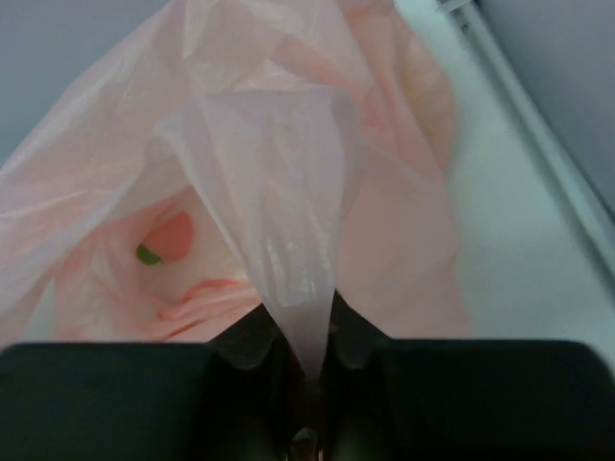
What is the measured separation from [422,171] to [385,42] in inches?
3.60

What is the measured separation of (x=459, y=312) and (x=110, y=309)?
0.238m

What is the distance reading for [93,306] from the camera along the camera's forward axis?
257mm

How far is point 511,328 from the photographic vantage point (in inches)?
9.91

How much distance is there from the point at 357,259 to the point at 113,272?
0.560 ft

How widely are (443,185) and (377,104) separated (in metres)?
0.074

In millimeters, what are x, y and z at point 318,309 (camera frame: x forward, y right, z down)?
(99, 4, 21)

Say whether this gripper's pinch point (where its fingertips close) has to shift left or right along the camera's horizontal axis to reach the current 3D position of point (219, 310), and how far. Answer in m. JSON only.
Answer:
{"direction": "left", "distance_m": 0.059}

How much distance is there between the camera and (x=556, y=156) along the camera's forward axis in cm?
26.5

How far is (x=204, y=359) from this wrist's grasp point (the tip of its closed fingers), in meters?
0.111

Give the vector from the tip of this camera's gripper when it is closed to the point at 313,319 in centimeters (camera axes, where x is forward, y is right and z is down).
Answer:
(-5.2, 0.2, 0.2)

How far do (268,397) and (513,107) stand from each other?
291 millimetres

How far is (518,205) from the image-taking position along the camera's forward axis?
0.267 metres

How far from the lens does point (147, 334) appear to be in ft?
0.850

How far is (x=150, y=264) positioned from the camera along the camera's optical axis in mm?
284

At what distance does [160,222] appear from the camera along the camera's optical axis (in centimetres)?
28.4

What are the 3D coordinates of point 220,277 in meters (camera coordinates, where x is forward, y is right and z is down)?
(0.281, -0.062, 0.036)

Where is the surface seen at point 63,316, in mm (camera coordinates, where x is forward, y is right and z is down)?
(255, -163, 59)

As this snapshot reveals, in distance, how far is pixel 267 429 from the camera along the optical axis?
0.232 feet

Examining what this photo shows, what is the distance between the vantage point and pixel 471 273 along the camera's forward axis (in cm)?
26.5

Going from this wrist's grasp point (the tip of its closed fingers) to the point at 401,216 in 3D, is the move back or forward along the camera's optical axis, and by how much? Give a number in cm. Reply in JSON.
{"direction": "forward", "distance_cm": 9.9}

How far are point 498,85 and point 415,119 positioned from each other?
0.279 feet
